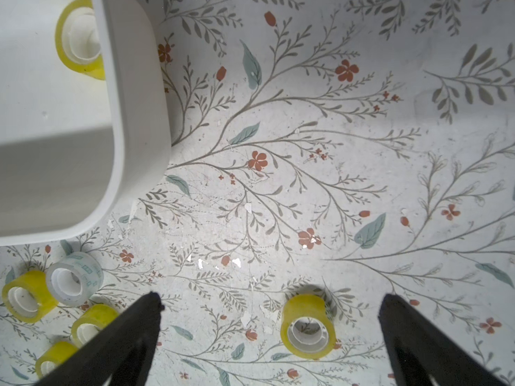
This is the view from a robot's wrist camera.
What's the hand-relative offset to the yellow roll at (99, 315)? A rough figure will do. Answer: 7 inches to the left, 6 inches down and 4 inches forward to get there.
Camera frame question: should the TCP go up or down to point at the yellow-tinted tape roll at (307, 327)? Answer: Down in the wrist-cam view.
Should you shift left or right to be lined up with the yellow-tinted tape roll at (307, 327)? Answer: right
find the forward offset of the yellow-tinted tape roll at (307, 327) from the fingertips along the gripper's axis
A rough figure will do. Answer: 3 inches more.
